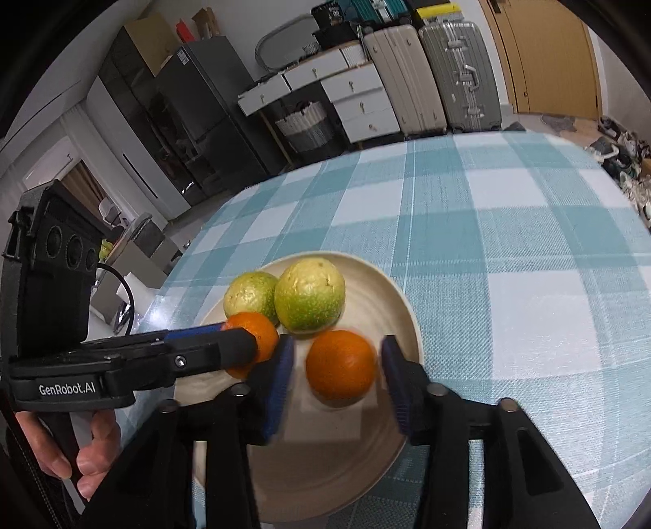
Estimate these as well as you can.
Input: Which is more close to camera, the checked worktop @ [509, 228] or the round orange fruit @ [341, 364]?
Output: It looks like the round orange fruit is nearer.
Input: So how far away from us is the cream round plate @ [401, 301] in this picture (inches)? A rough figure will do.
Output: Maybe 6 inches.
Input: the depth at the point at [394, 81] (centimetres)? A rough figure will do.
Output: 115 centimetres, roughly.
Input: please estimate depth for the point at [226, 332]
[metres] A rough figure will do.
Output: Estimated at 0.12 metres.
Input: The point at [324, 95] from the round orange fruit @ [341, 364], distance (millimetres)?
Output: I get 1931 millimetres.
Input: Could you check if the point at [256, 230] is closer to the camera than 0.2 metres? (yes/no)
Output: No.
